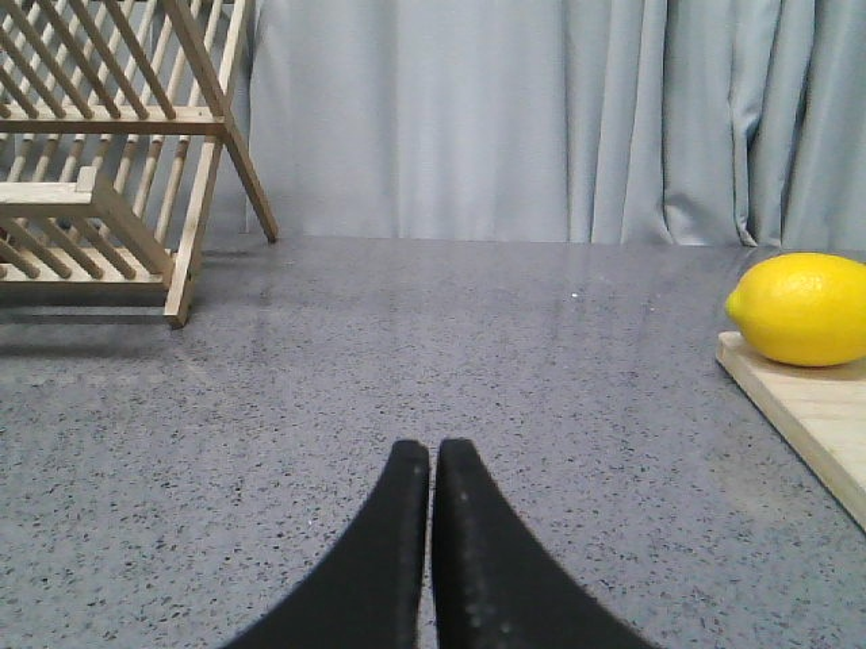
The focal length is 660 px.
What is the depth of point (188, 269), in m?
0.507
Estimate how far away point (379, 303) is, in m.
0.551
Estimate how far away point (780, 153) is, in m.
0.709
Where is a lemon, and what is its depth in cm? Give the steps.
Location: (799, 304)
Endpoints: (795, 253), (795, 364)
Size in the image = 364 − 253 = 111 px
Actual size ≈ 6.2 cm
Distance = focal length × actual size ÷ size in the image = 660 × 6.2 ÷ 111 = 36.9 cm
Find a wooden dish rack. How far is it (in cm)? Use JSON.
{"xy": [164, 115], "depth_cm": 56.0}
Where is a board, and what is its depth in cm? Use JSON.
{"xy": [813, 404], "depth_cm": 34.3}
